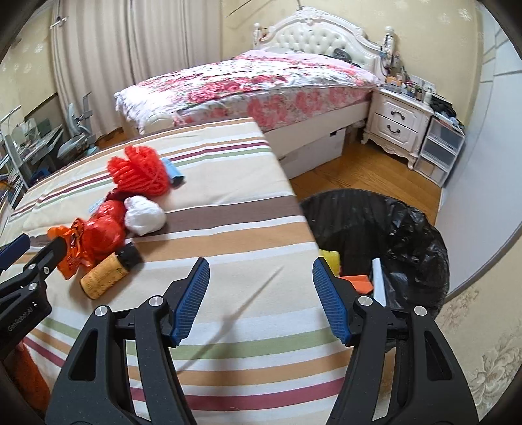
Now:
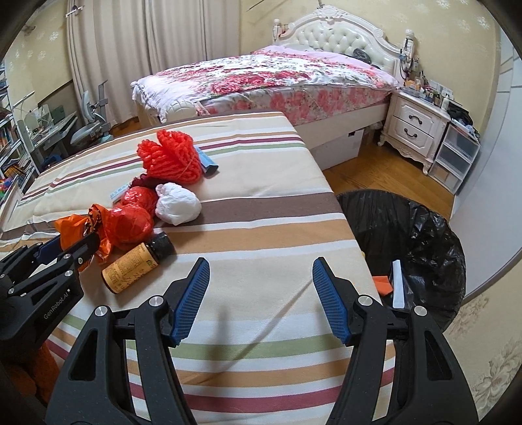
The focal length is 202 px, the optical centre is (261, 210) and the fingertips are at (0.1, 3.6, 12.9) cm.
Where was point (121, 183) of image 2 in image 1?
[99, 197]
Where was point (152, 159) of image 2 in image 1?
[120, 174]
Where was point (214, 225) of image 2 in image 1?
[177, 234]
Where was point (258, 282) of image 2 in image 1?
[216, 286]
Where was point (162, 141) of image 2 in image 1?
[130, 156]
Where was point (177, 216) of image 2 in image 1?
[142, 227]
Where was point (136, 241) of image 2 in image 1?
[107, 251]
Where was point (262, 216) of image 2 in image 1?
[221, 223]
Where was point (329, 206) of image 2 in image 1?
[288, 210]
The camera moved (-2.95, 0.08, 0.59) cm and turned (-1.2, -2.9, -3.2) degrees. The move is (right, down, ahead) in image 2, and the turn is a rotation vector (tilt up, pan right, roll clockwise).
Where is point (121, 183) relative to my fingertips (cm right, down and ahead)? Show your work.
Match in image 1: (99, 197)
Lens distortion: too large to triangulate
Depth by eye ≈ 23.7 cm
Right of the camera ≈ -20.1 cm
Down from the camera ≈ -4.0 cm
Offset = (right, down, depth) − fingertips = (-20.1, -4.0, 23.7) − (0.1, 3.6, 12.9) = (-20.2, -7.6, 10.8) cm
Would the fingertips close on that exact spot? no
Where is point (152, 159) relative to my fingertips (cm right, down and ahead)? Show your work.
Match in image 1: (120, 174)
Lens distortion: too large to triangulate
Depth by eye ≈ 17.2 cm
Right of the camera ≈ -10.7 cm
Down from the camera ≈ -5.0 cm
Offset = (right, down, depth) − fingertips = (-10.7, -5.0, 17.2) − (0.1, 3.6, 12.9) = (-10.8, -8.6, 4.3) cm
Would the fingertips close on that exact spot? no
